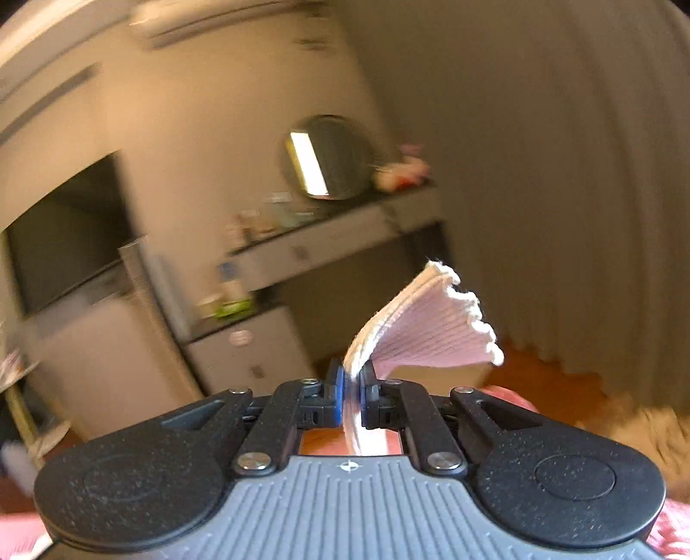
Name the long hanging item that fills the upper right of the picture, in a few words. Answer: A long grey curtain
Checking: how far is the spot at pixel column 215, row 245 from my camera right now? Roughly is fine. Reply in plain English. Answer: Judging by eye, the spot at pixel column 215, row 245 is 1433 millimetres from the camera.
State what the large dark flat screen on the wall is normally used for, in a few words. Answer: Watching TV shows or films
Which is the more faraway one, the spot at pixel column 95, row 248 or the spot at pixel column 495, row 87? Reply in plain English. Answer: Comparing how far the spot at pixel column 95, row 248 and the spot at pixel column 495, row 87 are from the camera, the farther is the spot at pixel column 95, row 248.
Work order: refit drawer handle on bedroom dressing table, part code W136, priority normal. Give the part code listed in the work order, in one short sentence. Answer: The part code is W136.
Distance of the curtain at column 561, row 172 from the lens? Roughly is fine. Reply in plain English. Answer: Looking through the camera, the curtain at column 561, row 172 is about 698 millimetres away.
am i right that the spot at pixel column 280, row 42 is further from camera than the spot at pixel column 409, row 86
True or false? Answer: true
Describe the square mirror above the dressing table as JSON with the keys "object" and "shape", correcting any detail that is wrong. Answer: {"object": "mirror", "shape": "round"}
